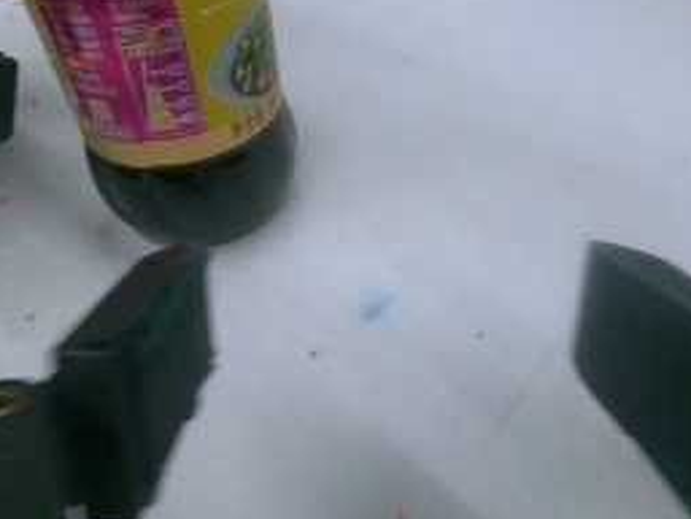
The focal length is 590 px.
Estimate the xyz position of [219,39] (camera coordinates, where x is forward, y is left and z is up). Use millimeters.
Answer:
(146, 31, 55)

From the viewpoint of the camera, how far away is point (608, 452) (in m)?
0.138

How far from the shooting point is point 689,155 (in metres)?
0.209

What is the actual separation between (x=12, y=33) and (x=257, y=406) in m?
0.253

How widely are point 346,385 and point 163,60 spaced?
93 mm

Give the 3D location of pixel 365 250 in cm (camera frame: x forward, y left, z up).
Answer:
(18.5, -0.6, 0.3)

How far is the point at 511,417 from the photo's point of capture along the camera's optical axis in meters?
0.145

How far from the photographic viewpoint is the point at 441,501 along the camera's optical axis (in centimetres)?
13.2

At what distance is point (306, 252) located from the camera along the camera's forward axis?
0.186m

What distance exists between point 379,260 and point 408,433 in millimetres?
57

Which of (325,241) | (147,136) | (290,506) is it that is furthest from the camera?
(325,241)

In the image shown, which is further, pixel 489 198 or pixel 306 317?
pixel 489 198

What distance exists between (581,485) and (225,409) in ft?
0.288

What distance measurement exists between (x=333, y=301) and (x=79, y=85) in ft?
0.289

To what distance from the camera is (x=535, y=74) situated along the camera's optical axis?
0.247m

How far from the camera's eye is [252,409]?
15.0cm

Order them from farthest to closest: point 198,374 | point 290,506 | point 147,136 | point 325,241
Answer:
point 325,241 → point 147,136 → point 290,506 → point 198,374

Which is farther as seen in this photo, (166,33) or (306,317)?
(306,317)

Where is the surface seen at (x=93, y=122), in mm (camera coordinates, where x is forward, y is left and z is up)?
(157, 68, 36)

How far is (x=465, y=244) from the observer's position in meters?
0.185

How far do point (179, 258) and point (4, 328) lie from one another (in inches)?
4.40

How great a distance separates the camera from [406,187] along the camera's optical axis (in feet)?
0.669
